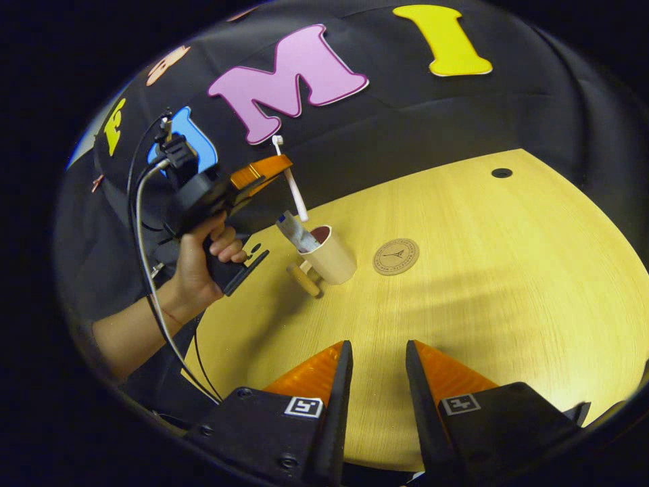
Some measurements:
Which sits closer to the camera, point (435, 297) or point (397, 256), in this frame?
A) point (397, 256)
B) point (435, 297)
B) point (435, 297)
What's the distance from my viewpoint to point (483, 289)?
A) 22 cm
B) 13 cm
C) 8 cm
A) 22 cm
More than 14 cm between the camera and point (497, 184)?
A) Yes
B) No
A) Yes
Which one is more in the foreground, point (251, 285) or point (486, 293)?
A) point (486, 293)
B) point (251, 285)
A) point (486, 293)
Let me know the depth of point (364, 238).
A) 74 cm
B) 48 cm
B) 48 cm
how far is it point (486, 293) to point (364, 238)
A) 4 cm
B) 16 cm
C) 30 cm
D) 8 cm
C) 30 cm
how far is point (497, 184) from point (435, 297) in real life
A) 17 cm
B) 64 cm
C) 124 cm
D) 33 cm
D) 33 cm
